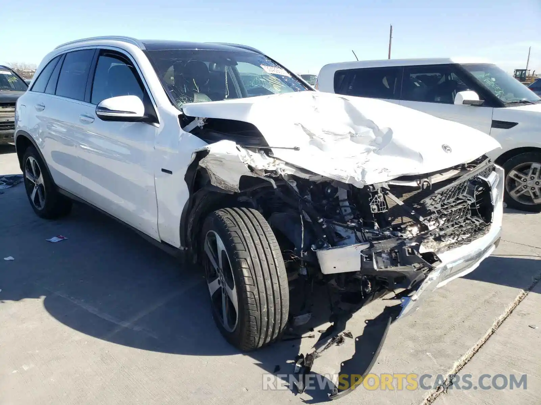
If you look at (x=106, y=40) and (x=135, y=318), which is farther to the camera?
(x=106, y=40)

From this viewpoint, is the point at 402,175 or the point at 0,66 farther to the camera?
the point at 0,66

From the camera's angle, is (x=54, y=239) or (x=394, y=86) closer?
(x=54, y=239)

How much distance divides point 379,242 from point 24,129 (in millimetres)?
4554

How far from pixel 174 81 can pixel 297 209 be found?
4.95 ft

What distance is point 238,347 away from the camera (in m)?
2.68

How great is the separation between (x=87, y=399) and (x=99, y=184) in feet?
6.49

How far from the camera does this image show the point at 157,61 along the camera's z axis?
3414mm

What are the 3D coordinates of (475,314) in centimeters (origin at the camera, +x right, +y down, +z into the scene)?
(148, 81, 313)

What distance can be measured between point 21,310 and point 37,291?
287 mm

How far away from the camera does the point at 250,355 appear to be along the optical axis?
8.96 feet

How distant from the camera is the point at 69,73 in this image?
442 cm

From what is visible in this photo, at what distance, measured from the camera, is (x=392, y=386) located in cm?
245

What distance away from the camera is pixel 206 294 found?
3.48 meters

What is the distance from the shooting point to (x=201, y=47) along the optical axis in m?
3.90

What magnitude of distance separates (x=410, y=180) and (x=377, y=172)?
264mm

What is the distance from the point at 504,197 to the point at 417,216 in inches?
154

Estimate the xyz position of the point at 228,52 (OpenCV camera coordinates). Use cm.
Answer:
(-39, -139, 401)

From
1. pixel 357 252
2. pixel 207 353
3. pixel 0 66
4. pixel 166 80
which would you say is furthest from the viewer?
pixel 0 66

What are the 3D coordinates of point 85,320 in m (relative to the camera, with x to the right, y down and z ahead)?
(-1.33, 0.85, 3.13)

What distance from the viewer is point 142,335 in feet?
9.65

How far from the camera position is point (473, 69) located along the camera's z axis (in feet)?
19.7

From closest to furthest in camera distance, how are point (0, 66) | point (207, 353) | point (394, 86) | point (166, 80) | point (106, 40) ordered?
point (207, 353) < point (166, 80) < point (106, 40) < point (394, 86) < point (0, 66)
